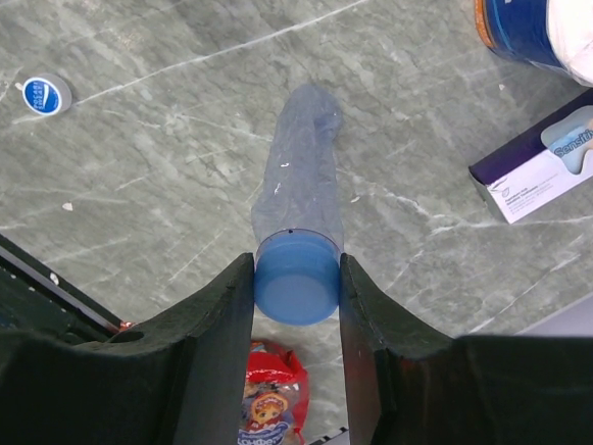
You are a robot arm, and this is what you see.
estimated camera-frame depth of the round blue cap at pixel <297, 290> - 14 cm.
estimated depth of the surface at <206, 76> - 32 cm.
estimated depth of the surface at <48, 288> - 43 cm.
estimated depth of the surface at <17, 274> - 41 cm.
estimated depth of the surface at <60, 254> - 40 cm.
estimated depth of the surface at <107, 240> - 39 cm.
